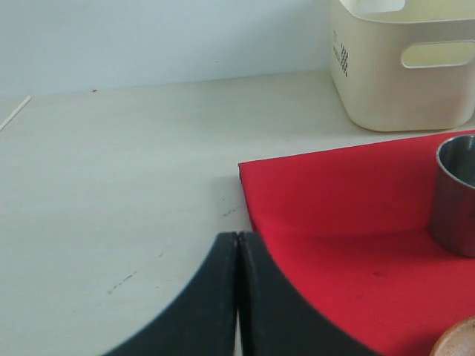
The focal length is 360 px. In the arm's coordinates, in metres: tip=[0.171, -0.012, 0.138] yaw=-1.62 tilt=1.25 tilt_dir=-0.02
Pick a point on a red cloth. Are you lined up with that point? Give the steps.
Red cloth: pixel (338, 215)
Where the gripper would land if it went straight down: below the image
Error right in the image ~ 0.082 m
Error up in the image ~ 0.165 m
Image right, in the arm's axes = (cos(yaw), sin(yaw)) = (cos(-1.62), sin(-1.62)) = (-0.049, -0.999)
Image up, in the arm's axes = (-sin(yaw), cos(yaw)) = (0.999, -0.049)
Move = error right * image right + error up * image up = 0.082 * (-0.049, -0.999) + 0.165 * (0.999, -0.049) = (0.161, -0.090) m
Target = tip + move = (0.171, -0.012) + (0.161, -0.090) = (0.332, -0.102) m
Distance to move = sqrt(0.161**2 + (-0.090)**2) = 0.184 m
Lined up (within 0.02 m)? 0.184 >= 0.02, so no
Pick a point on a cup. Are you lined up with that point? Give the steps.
Cup: pixel (453, 211)
Where the gripper would land if it went straight down: below the image
Error right in the image ~ 0.156 m
Error up in the image ~ 0.124 m
Image right, in the arm's axes = (cos(yaw), sin(yaw)) = (cos(-1.62), sin(-1.62)) = (-0.049, -0.999)
Image up, in the arm's axes = (-sin(yaw), cos(yaw)) = (0.999, -0.049)
Move = error right * image right + error up * image up = 0.156 * (-0.049, -0.999) + 0.124 * (0.999, -0.049) = (0.116, -0.162) m
Target = tip + move = (0.171, -0.012) + (0.116, -0.162) = (0.287, -0.174) m
Distance to move = sqrt(0.116**2 + (-0.162)**2) = 0.199 m
Lined up (within 0.02 m)? 0.199 >= 0.02, so no
